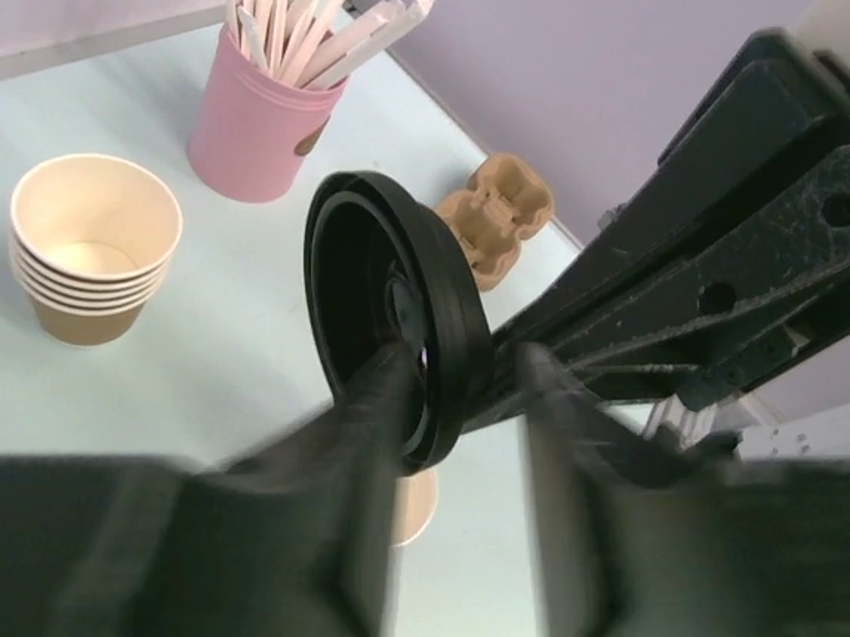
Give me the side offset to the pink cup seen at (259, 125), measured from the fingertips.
Maybe 176 millimetres left.
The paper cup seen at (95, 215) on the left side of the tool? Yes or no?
yes
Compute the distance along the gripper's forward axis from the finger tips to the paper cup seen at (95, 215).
About 209 millimetres.
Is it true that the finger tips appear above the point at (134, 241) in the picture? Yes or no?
No.
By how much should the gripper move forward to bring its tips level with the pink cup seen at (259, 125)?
That'd be 337 millimetres.
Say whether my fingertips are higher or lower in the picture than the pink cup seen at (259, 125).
The fingertips are lower in the picture.
